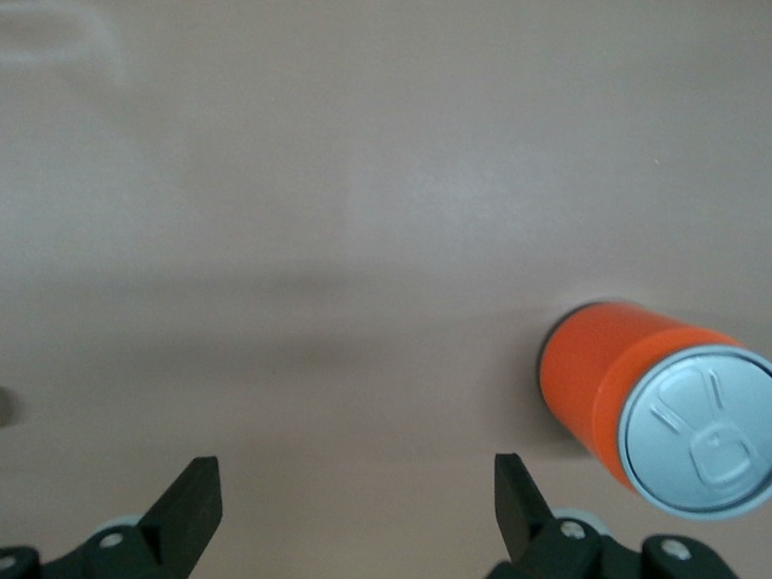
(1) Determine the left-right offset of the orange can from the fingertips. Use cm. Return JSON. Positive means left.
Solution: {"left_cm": -26.1}
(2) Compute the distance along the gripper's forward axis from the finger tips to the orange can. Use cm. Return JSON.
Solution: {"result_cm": 24.1}
